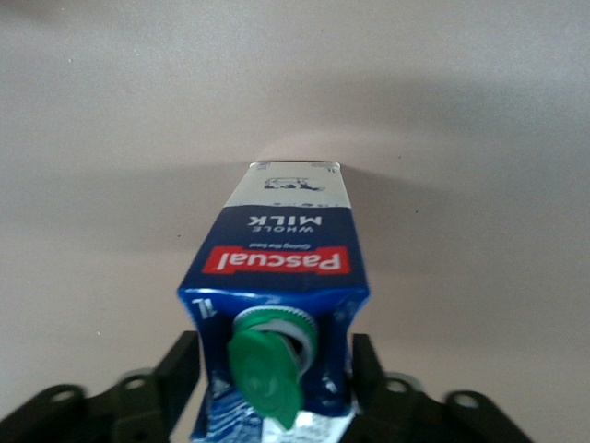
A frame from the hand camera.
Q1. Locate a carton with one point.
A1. (281, 244)

